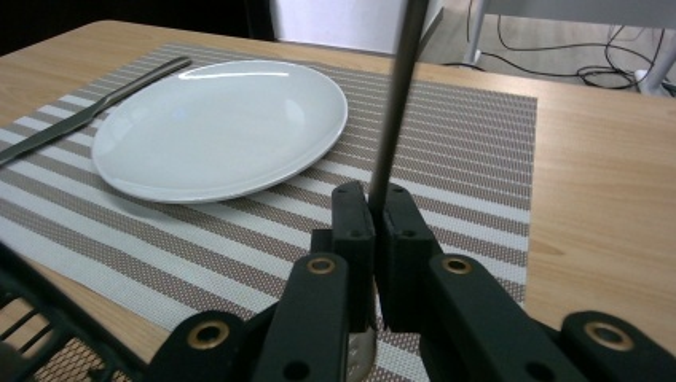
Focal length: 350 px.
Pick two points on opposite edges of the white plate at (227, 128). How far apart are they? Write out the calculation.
Actual size ≈ 19.2 cm
Edge pixels: (94, 163), (344, 101)
Size in pixels = √((344 − 94)² + (163 − 101)²) = 258 px
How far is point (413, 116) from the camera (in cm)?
29.6
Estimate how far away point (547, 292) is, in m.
0.18
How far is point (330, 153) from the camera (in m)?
0.27
